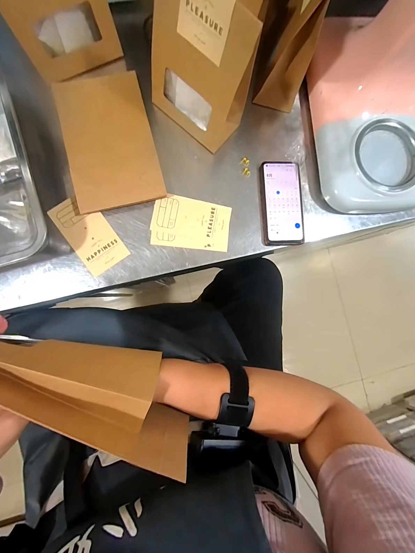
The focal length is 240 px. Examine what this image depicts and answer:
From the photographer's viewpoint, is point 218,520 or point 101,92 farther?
point 101,92

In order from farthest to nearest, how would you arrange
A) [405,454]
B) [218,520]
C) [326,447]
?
[405,454], [326,447], [218,520]

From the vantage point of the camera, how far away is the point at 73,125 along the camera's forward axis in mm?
410

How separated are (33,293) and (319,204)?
555mm

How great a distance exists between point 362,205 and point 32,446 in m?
0.72

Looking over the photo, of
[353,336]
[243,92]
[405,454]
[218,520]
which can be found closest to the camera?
[218,520]

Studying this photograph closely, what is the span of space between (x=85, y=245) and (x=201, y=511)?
0.39 m

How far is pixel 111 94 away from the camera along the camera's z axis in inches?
16.80

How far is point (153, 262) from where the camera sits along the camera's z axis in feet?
1.37

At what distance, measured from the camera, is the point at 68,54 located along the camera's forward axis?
0.40 m

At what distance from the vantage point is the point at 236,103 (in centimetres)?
39.6

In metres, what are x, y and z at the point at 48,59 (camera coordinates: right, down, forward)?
(-0.264, -0.363, 0.393)

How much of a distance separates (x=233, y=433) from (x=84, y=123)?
527 mm

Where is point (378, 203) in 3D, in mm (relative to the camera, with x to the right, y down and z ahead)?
(330, -140, 455)

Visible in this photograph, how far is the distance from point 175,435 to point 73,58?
1.954 ft

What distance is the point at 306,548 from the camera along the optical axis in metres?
0.18

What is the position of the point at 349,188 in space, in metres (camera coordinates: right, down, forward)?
(0.266, -0.164, 0.441)

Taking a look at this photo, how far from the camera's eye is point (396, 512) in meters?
0.16

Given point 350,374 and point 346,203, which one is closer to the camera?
point 346,203

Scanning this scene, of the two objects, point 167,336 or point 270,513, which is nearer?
point 270,513

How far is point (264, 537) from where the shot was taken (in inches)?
6.32

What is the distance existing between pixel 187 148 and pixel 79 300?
0.83 m

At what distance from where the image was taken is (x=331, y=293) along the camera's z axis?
1372 millimetres
